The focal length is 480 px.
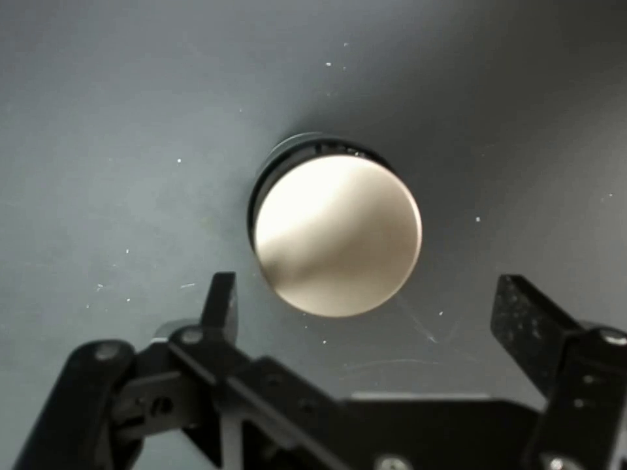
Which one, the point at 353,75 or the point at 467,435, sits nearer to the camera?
the point at 467,435

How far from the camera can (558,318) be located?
0.132m

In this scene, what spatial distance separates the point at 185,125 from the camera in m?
0.257

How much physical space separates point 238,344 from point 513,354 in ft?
0.583

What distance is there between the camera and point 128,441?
0.106 metres

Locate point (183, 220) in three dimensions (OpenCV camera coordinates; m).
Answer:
(-0.075, -0.008, 0.269)

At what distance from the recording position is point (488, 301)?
0.294 m

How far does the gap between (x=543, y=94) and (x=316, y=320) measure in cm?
17.7

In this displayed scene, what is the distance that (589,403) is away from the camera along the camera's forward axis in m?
0.090

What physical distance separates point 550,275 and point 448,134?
0.347ft

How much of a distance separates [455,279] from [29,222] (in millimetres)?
249

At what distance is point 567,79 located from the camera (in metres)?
0.267

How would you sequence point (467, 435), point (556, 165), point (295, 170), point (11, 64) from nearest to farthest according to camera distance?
point (467, 435) → point (295, 170) → point (11, 64) → point (556, 165)

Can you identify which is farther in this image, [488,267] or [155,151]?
[488,267]

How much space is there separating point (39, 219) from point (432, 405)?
0.249 m

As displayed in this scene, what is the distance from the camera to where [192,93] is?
0.253 m

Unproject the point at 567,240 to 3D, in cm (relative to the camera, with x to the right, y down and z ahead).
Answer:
(14.6, 0.3, 28.9)

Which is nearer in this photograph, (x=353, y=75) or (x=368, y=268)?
(x=368, y=268)

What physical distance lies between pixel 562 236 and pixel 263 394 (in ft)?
0.831

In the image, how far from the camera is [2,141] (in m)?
0.251

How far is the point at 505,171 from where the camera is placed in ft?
0.905

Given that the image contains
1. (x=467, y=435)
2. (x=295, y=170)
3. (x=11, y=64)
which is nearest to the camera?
(x=467, y=435)

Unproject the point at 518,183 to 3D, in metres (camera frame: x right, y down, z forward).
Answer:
(0.114, -0.029, 0.278)
